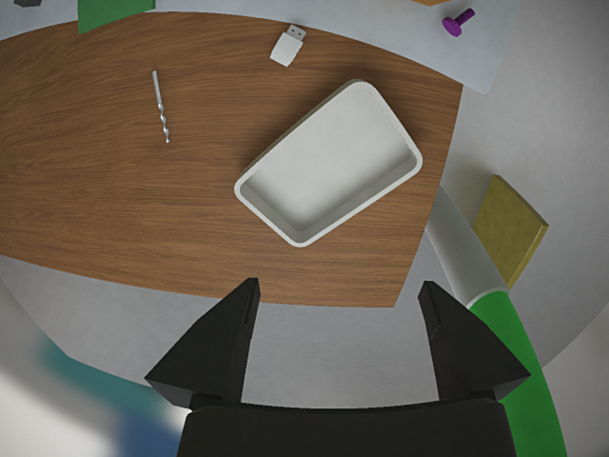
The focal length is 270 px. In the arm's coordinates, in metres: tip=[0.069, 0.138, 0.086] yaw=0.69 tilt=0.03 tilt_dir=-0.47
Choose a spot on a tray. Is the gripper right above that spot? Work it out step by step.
Tray: at (329, 165)
Going straight down, the gripper lands at: (330, 162)
Gap right in the picture ~ 0.000 m
Gap up in the picture ~ -0.004 m
Picture right, in the arm's axes = (cos(yaw), sin(yaw)) = (cos(0.69), sin(0.69)) = (0.771, 0.637)
Picture up, in the arm's axes = (-sin(yaw), cos(yaw)) = (-0.637, 0.771)
Move = gap right * picture right + gap up * picture up = 0.000 * (0.771, 0.637) + (-0.004) * (-0.637, 0.771) = (0.003, -0.003) m
New position = tip + move = (0.069, 0.138) + (0.003, -0.003) = (0.072, 0.135) m
Distance to move = sqrt(0.003**2 + (-0.003)**2) = 0.004 m
Lined up (within 0.02 m)? 0.004 < 0.02, so yes
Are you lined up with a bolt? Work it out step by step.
Bolt: at (455, 24)
Going straight down, the gripper lands at: (330, 162)
Gap right in the picture ~ 0.098 m
Gap up in the picture ~ 0.141 m
Picture right, in the arm's axes = (cos(yaw), sin(yaw)) = (cos(0.69), sin(0.69)) = (0.771, 0.637)
Picture up, in the arm's axes = (-sin(yaw), cos(yaw)) = (-0.637, 0.771)
Move = gap right * picture right + gap up * picture up = 0.098 * (0.771, 0.637) + 0.141 * (-0.637, 0.771) = (-0.014, 0.171) m
New position = tip + move = (0.069, 0.138) + (-0.014, 0.171) = (0.055, 0.309) m
Distance to move = sqrt((-0.014)**2 + 0.171**2) = 0.172 m
Lined up (within 0.02 m)? 0.172 >= 0.02, so no
